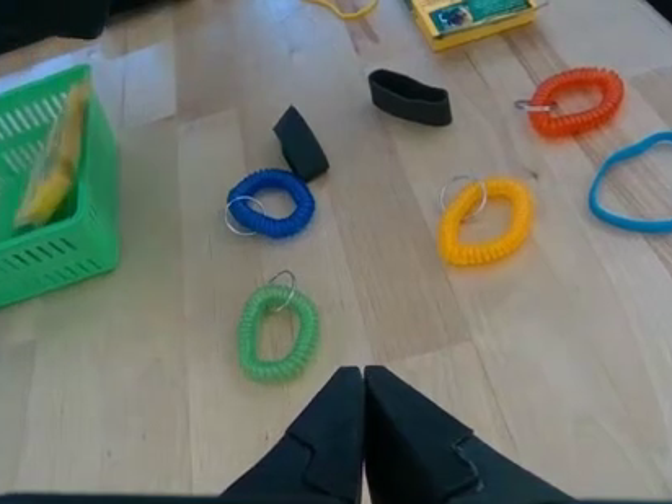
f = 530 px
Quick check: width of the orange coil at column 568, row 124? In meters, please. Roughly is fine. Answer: Approx. 0.05 m
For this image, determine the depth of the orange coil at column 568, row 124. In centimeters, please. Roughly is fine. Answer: Approx. 29 cm
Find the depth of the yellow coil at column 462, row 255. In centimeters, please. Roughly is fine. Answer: Approx. 26 cm
